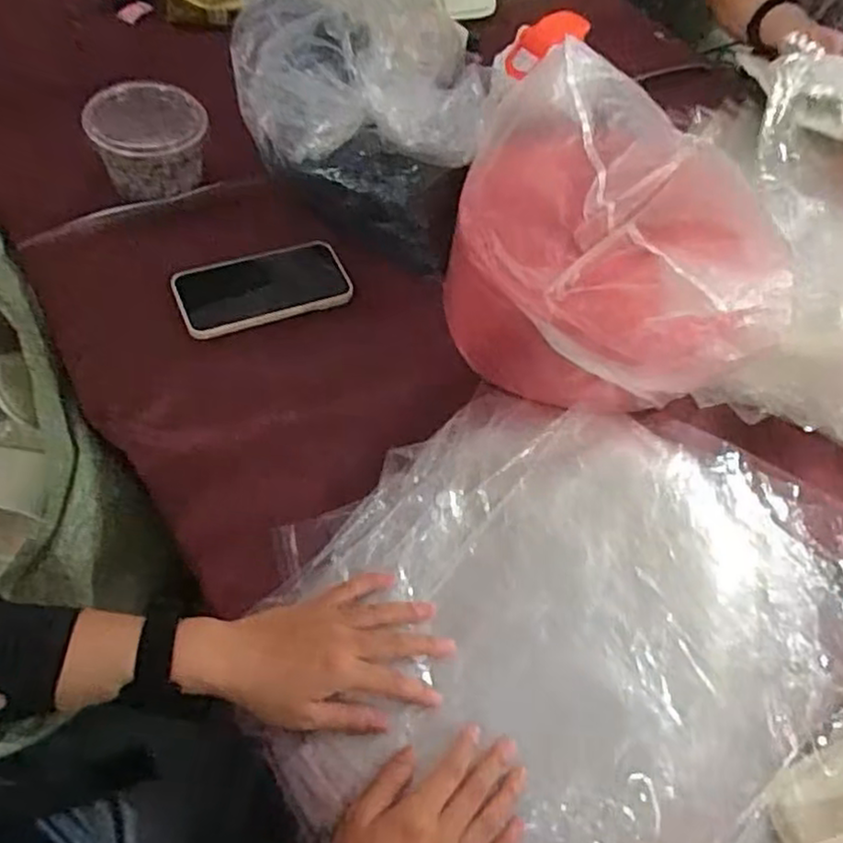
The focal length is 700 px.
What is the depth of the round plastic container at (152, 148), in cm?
71.9
